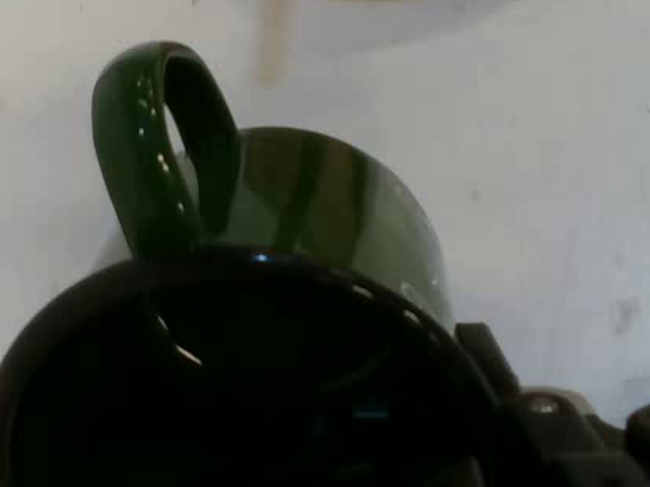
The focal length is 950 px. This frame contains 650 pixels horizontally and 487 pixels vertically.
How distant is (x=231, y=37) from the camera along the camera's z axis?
1.076 feet

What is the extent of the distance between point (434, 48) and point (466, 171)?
0.145ft

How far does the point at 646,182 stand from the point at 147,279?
0.187 metres

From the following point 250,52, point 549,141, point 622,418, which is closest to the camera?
point 622,418

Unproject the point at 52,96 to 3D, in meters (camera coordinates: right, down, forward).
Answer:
(-0.098, -0.053, 0.338)

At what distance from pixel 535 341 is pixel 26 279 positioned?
0.166 m

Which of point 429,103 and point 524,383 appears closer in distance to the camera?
point 524,383

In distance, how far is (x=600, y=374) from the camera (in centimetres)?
26.7

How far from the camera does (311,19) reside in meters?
0.322

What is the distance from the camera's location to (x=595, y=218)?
0.917 ft

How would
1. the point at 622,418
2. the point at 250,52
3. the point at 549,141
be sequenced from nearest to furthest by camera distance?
1. the point at 622,418
2. the point at 549,141
3. the point at 250,52

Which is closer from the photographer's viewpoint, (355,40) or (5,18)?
(355,40)

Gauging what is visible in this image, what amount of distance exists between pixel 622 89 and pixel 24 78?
205 millimetres

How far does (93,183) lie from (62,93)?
0.039 m

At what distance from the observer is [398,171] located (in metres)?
0.298

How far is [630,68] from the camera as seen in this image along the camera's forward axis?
290 millimetres

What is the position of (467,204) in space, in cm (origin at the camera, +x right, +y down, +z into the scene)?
(4.3, -1.2, 29.0)

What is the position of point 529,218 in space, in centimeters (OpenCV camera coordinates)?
(6.0, -0.7, 28.4)

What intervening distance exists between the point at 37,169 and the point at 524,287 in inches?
6.71

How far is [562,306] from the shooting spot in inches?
10.79

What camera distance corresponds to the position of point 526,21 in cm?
30.3

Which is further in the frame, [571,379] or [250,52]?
[250,52]

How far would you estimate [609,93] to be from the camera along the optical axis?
0.949 ft
